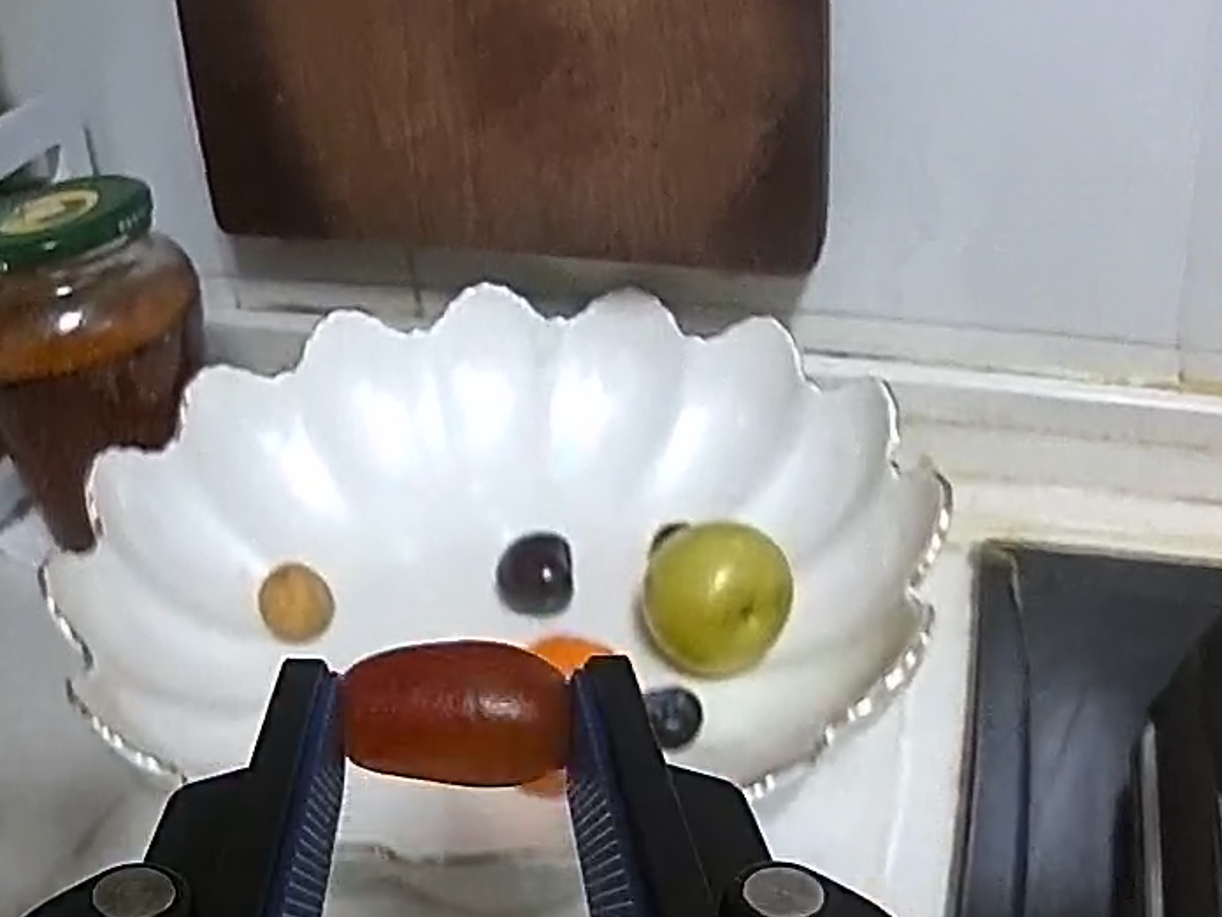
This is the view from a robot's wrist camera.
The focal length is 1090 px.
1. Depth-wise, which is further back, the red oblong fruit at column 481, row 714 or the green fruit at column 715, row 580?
green fruit
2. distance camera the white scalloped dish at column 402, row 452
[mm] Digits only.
442
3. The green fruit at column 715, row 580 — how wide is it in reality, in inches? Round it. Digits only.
2
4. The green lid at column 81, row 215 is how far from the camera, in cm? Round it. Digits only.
39
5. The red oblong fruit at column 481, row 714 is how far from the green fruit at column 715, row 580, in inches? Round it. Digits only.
8
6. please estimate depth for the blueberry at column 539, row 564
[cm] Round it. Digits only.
37
